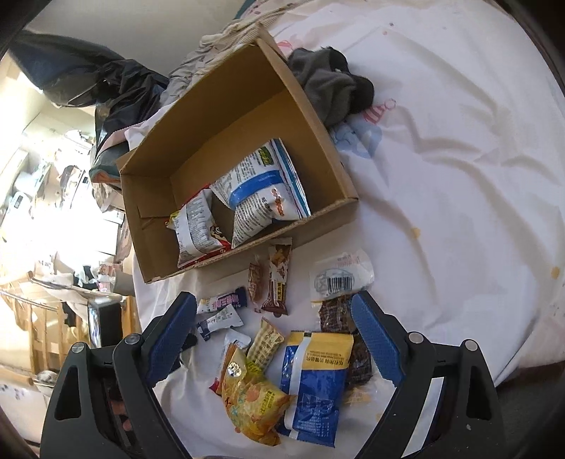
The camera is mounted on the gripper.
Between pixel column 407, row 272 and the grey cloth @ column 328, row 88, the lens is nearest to pixel column 407, row 272.
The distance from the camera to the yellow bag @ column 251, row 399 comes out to 15cm.
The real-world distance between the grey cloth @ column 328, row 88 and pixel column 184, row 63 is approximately 123cm.
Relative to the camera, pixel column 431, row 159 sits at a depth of 17cm.
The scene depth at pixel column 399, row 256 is 17cm.
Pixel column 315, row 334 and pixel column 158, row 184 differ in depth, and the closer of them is pixel column 315, row 334.
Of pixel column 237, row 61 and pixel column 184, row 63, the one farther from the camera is pixel column 184, row 63.
